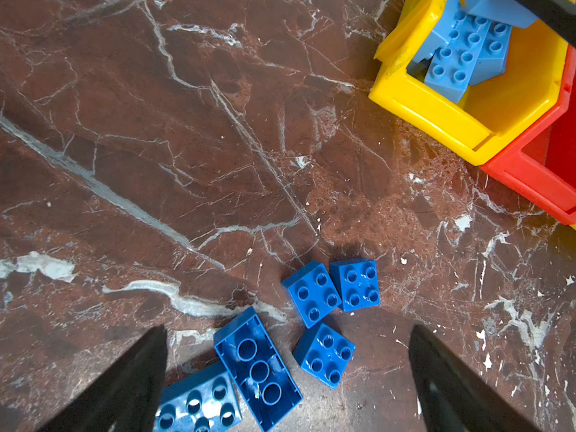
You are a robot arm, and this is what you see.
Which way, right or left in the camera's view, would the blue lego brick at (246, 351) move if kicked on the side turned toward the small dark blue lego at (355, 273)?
left

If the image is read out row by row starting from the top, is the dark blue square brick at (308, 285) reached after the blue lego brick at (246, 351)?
no

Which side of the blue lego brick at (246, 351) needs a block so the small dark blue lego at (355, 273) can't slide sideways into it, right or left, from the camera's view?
right

